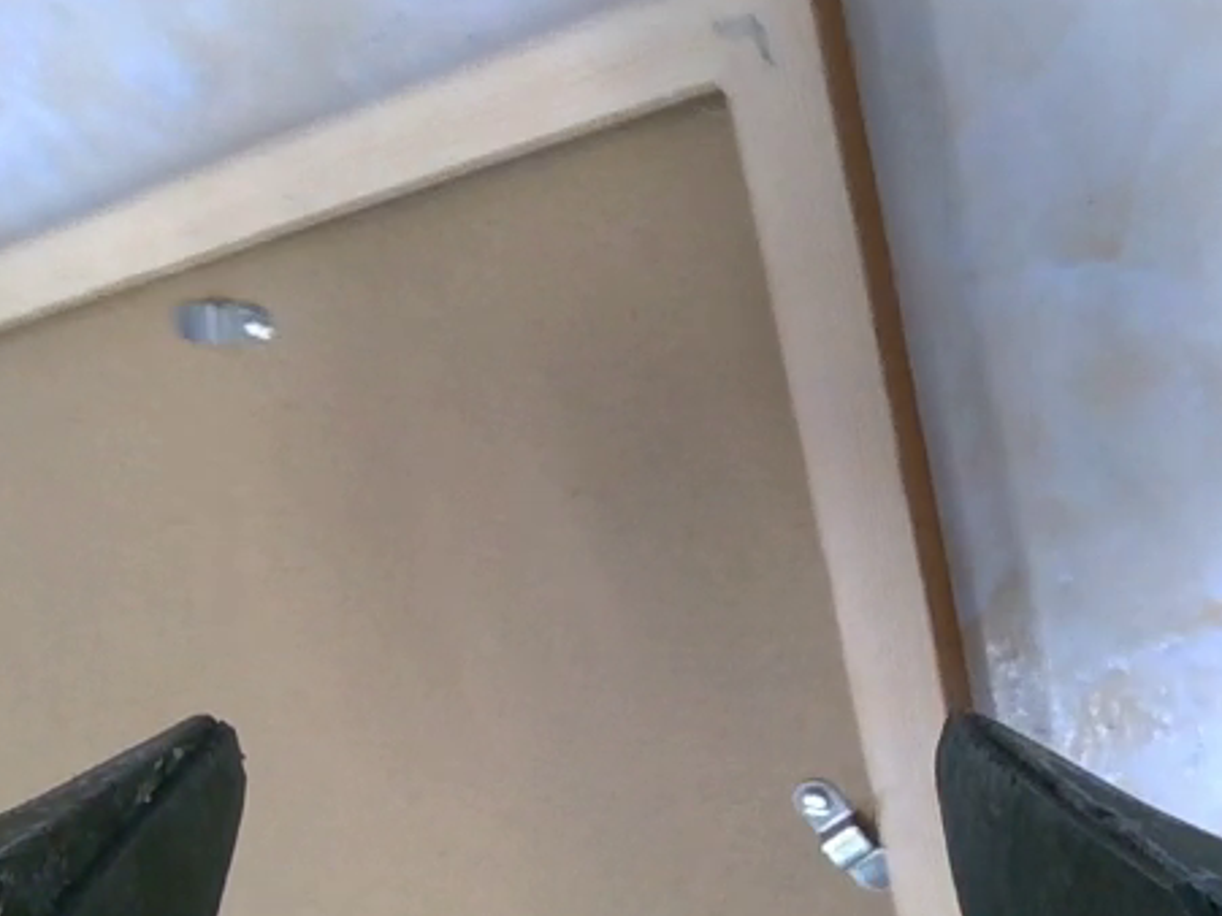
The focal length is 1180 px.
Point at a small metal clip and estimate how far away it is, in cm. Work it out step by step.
Location: (844, 838)
Edge pixels: (801, 783), (885, 890)
Size in pixels = sqrt((885 - 801)^2 + (890 - 783)^2) = 136 px
True size ≈ 2.5 cm
Depth = focal length * true size / size in pixels = 1180 * 2.5 / 136 = 21.7 cm
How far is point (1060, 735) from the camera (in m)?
0.20
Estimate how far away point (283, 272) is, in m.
0.24
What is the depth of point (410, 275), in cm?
22.8
